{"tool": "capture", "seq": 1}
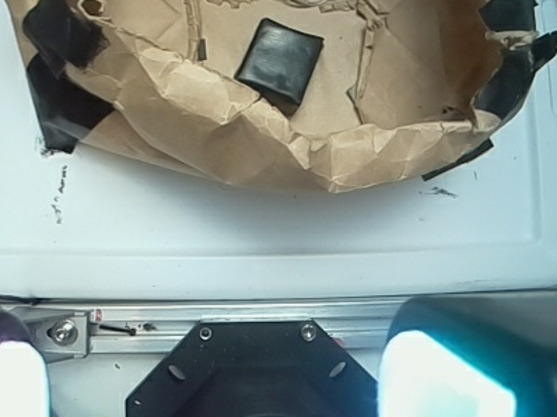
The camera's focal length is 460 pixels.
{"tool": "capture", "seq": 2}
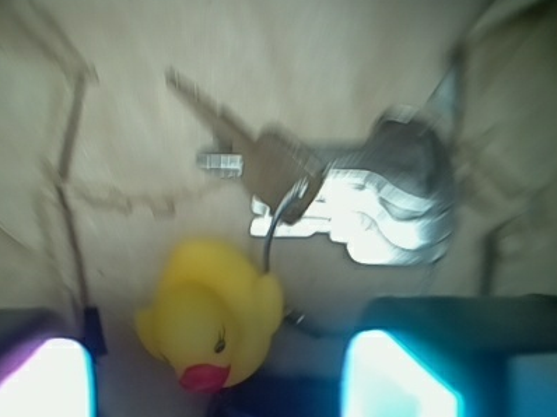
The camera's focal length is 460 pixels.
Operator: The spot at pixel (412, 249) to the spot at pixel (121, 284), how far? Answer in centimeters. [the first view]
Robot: 18.0
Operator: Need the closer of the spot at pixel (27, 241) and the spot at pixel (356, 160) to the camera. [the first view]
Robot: spot at pixel (356, 160)
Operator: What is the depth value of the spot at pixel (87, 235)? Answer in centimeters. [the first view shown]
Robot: 27.3
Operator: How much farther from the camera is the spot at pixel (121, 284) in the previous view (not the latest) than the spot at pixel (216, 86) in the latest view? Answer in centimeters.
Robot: 15.6
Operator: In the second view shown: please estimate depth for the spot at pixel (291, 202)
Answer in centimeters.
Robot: 12.3
